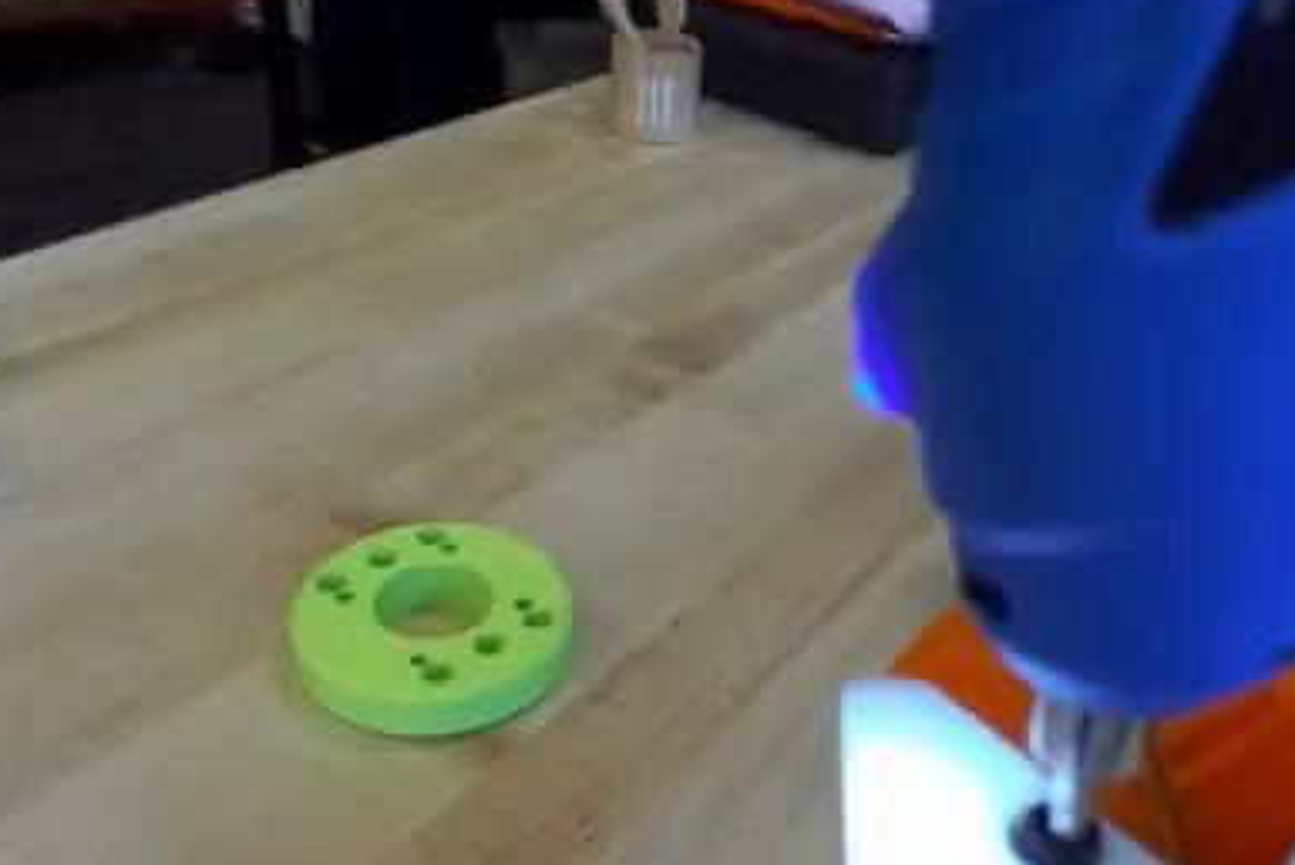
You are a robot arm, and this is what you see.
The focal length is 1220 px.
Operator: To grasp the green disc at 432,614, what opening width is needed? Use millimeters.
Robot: 85 mm
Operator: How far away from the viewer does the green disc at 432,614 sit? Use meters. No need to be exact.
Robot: 0.41 m
